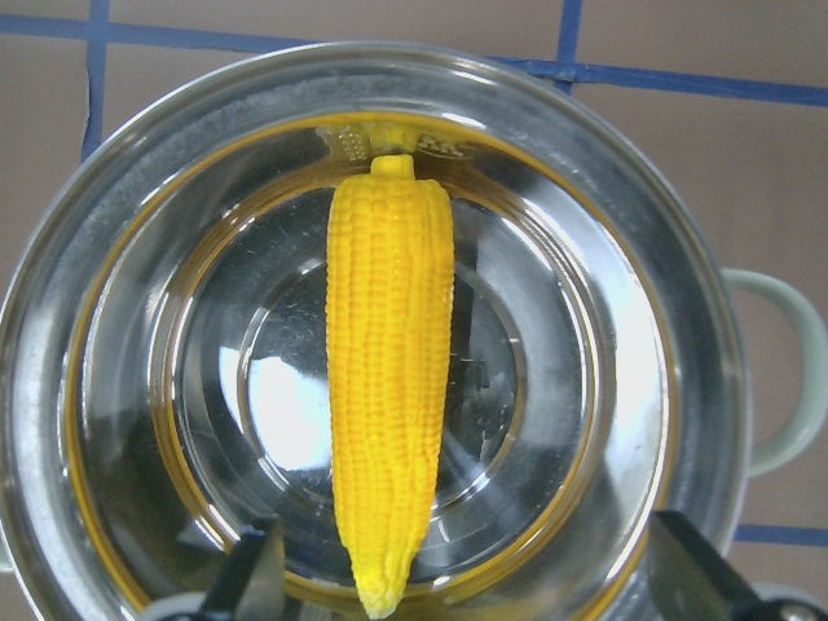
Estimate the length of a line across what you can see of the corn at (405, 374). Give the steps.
Real size ≈ 4.6 cm
Endpoints: (327, 373), (448, 375)
Size in the image = sqrt((448 - 327)^2 + (375 - 373)^2) = 121 px
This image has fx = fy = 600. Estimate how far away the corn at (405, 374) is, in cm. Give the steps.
Depth = focal length * real size / size in the image = 600 * 4.6 / 121 = 22.8 cm
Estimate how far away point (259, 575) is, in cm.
12.5
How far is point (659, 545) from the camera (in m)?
0.14
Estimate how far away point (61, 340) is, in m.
0.19
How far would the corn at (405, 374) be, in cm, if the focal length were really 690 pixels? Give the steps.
Depth = focal length * real size / size in the image = 690 * 4.6 / 121 = 26.2 cm
